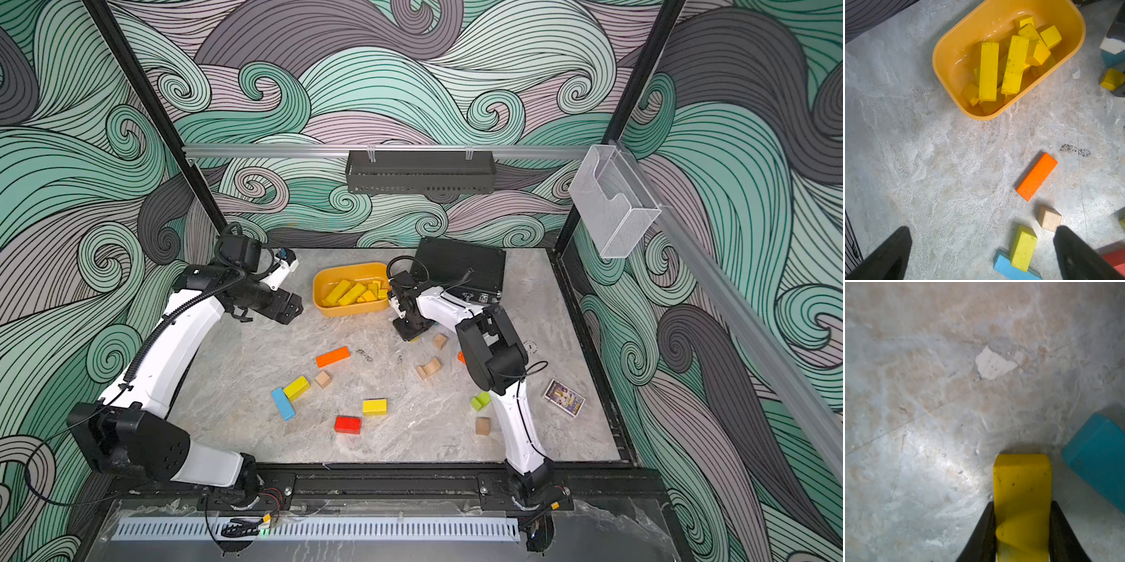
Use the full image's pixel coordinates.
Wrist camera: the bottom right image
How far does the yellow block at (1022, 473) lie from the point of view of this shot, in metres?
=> 0.073 metres
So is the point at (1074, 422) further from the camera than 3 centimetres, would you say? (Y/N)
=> Y
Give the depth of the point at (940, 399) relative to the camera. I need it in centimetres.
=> 8.9 centimetres
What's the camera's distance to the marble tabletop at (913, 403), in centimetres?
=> 9.2 centimetres
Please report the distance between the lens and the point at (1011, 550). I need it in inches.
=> 3.1 inches
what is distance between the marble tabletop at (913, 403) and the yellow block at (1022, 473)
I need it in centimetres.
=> 6.5 centimetres
